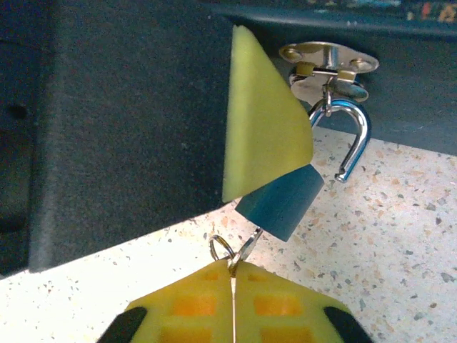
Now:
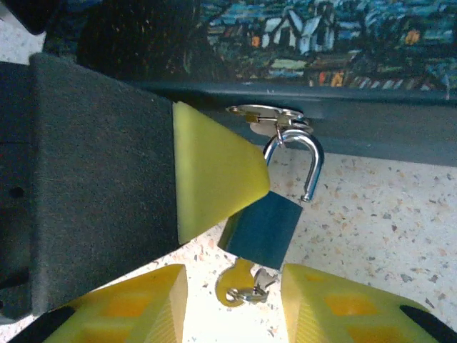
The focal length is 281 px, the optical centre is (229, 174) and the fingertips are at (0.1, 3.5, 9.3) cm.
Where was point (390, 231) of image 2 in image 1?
[434, 224]
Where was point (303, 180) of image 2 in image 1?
[338, 159]
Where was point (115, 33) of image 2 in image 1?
out of view
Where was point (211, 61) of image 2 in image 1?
out of view
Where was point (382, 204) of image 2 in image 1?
[426, 194]
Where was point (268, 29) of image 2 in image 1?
out of view
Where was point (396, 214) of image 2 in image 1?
[442, 206]
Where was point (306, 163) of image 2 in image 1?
[343, 141]
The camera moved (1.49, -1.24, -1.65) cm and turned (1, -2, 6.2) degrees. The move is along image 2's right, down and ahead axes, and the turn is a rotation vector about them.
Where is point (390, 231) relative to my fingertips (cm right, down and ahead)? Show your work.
Same point in image 1: (434, 224)
Lens distortion: small
Corrected for the turn = (434, 224) rotated by (-1, 2, -6.2) degrees = (455, 207)
Disparity in x = 455 − 390 = 65 px
Pixels from centre = 455 − 229 = 226 px
Depth = (focal length × move right − pixels from centre × move ahead) / disparity = (281 × 1.49 − 226 × (-1.65)) / 65 = (418.69 − (-372.9)) / 65 = 791.59 / 65 = 12.2 cm
Right of the camera = (x − centre x) × depth / focal length = (390 − 229) × 12.2 / 281 = 7.0 cm
Down from the camera = (y − centre y) × depth / focal length = (231 − 174) × 12.2 / 281 = 2.5 cm
Offset = (right, down, depth) − fingertips = (7.0, 2.5, 12.2) − (0.1, 3.5, 9.3) = (6.9, -1.0, 2.9) cm
Between the fingers? no
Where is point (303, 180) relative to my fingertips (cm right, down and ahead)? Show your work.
Same point in image 1: (338, 159)
Lens distortion: small
Corrected for the turn = (338, 159) rotated by (-1, 2, -6.2) degrees = (347, 151)
Disparity in x = 347 − 303 = 44 px
Pixels from centre = 347 − 229 = 118 px
Depth = (focal length × move right − pixels from centre × move ahead) / disparity = (281 × 1.49 − 118 × (-1.65)) / 44 = (418.69 − (-194.7)) / 44 = 613.39 / 44 = 13.9 cm
Right of the camera = (x − centre x) × depth / focal length = (303 − 229) × 13.9 / 281 = 3.7 cm
Down from the camera = (y − centre y) × depth / focal length = (180 − 174) × 13.9 / 281 = 0.3 cm
Offset = (right, down, depth) − fingertips = (3.7, 0.3, 13.9) − (0.1, 3.5, 9.3) = (3.6, -3.2, 4.6) cm
Between the fingers? no
